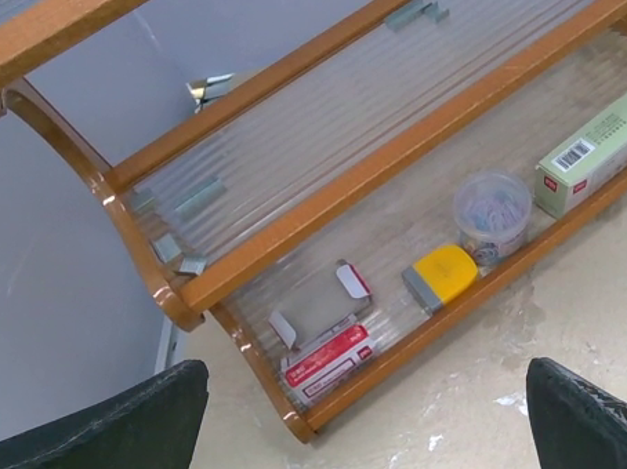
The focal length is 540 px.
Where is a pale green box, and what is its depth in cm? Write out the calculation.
Position in the image: (626, 130)
Edges: (583, 127), (618, 171)
Apparent span = sqrt((618 - 583)^2 + (171 - 127)^2) = 56 px
Physical span: about 4.7 cm
Depth = focal length * physical span / apparent span = 540 * 4.7 / 56 = 45.3 cm
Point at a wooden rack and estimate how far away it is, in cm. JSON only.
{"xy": [579, 31], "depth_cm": 33.3}
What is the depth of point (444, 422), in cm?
39.3
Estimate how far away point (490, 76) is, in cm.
33.3
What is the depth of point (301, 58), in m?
0.38
